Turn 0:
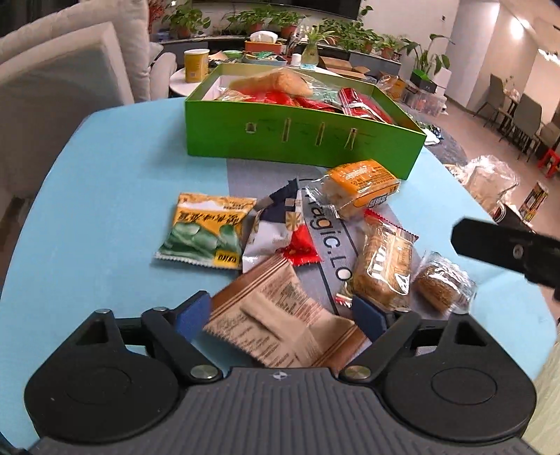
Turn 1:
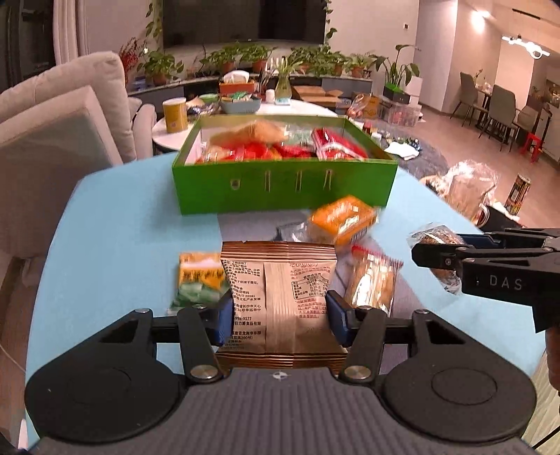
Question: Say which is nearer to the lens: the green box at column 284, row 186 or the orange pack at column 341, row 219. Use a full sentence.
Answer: When the green box at column 284, row 186 and the orange pack at column 341, row 219 are compared by distance to the camera, the closer is the orange pack.

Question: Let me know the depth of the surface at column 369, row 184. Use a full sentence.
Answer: From the lens, the surface at column 369, row 184 is about 319 millimetres away.

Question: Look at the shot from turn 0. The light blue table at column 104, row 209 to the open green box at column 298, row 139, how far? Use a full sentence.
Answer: In the real scene, the light blue table at column 104, row 209 and the open green box at column 298, row 139 are separated by 214 millimetres, point to point.

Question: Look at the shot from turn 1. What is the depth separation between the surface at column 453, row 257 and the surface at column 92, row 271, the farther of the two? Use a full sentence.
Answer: The surface at column 92, row 271 sits deeper in the scene than the surface at column 453, row 257, by 81 millimetres.

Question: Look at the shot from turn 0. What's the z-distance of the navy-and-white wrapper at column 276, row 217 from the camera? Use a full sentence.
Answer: The picture puts the navy-and-white wrapper at column 276, row 217 at a depth of 187 millimetres.

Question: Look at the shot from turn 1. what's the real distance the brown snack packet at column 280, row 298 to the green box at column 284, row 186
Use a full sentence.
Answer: distance from the brown snack packet at column 280, row 298 to the green box at column 284, row 186 is roughly 195 millimetres

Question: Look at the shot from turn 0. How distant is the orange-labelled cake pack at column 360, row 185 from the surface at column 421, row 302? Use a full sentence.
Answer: The vector from the surface at column 421, row 302 to the orange-labelled cake pack at column 360, row 185 has a length of 115 millimetres.

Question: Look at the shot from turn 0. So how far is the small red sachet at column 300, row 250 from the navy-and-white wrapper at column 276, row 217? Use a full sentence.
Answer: The straight-line distance between the small red sachet at column 300, row 250 and the navy-and-white wrapper at column 276, row 217 is 34 millimetres.

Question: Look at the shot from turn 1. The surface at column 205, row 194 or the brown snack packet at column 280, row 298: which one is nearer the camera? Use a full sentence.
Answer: From the camera's viewpoint, the closer of the surface at column 205, row 194 and the brown snack packet at column 280, row 298 is the brown snack packet at column 280, row 298.

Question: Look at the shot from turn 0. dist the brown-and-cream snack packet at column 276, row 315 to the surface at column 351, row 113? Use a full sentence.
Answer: A string stretched from the brown-and-cream snack packet at column 276, row 315 to the surface at column 351, row 113 would measure 231 millimetres.

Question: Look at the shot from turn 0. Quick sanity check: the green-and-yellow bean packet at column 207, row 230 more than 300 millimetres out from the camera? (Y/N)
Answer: N

